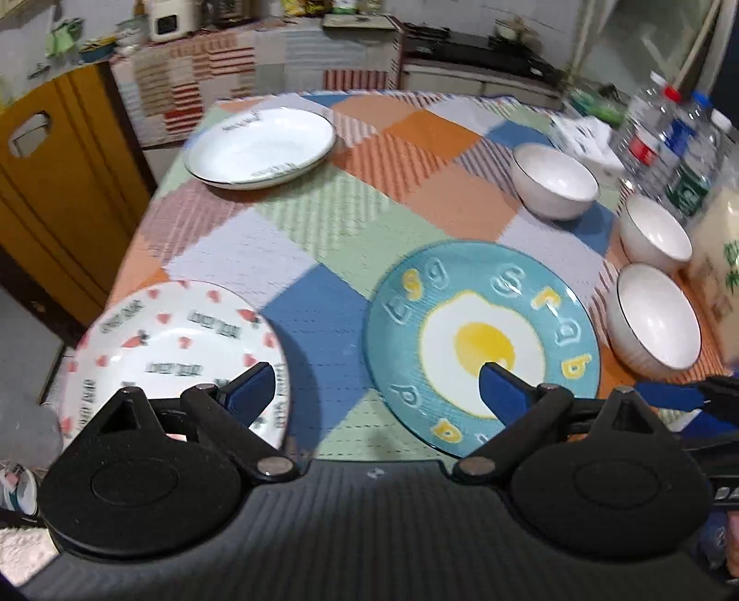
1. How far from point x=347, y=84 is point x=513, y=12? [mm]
1037
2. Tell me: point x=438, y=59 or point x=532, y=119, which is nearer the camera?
point x=532, y=119
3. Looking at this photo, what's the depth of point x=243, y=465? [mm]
61
